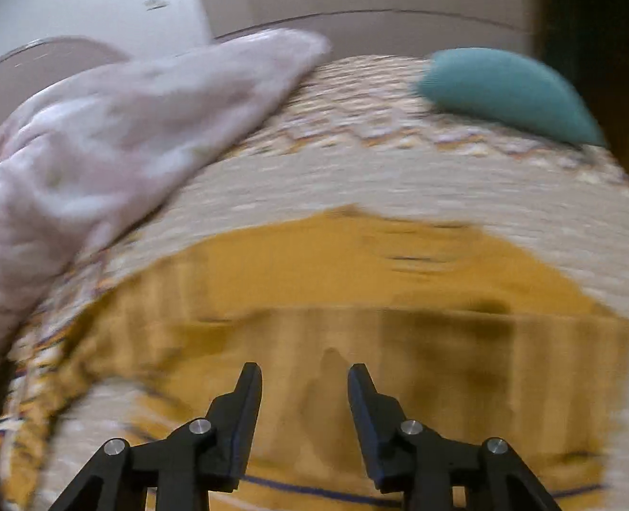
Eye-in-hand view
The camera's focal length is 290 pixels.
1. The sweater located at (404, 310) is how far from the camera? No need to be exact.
Around 177 millimeters
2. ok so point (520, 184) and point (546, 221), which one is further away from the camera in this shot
Point (520, 184)
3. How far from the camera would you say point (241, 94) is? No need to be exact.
Around 548 millimeters
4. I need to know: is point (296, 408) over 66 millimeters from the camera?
Yes
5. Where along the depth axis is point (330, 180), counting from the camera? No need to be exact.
Around 364 millimeters
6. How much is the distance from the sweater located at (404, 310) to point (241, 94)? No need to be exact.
Around 574 millimeters
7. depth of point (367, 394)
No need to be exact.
Around 91 millimeters
